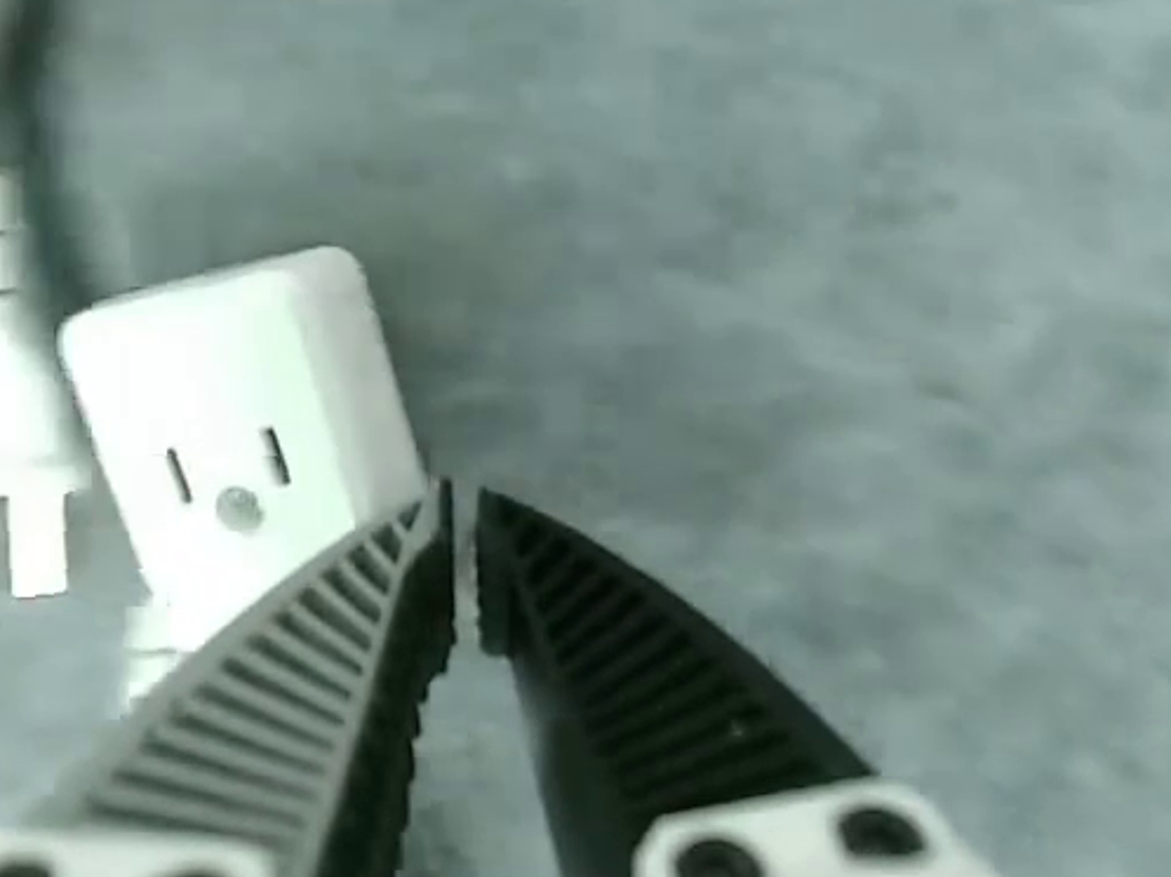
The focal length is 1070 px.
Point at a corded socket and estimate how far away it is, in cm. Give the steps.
Location: (238, 396)
Edge pixels: (111, 487), (396, 390)
Size in pixels = √((396 − 111)² + (487 − 390)²) = 301 px
Actual size ≈ 3.5 cm
Distance from the camera = focal length × actual size / size in pixels = 1070 × 3.5 / 301 = 12.4 cm
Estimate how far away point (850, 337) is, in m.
0.124
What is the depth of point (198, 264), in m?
0.127
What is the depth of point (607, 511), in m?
0.129
